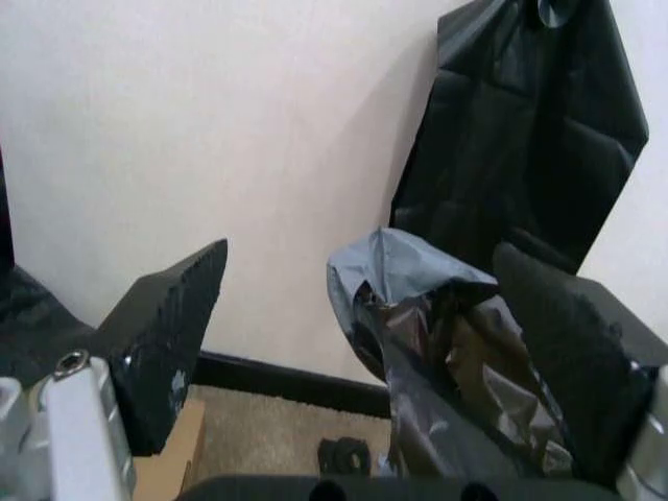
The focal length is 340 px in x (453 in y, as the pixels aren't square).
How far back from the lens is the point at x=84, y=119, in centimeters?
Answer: About 40.2 centimeters
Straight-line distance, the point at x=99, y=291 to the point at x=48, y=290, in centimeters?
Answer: About 6.7 centimeters
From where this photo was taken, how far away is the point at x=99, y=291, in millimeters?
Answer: About 486 millimeters
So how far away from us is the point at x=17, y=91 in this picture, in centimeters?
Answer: About 38.6 centimeters
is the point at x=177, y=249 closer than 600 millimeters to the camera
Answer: Yes
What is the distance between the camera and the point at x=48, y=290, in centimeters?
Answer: About 47.5 centimeters
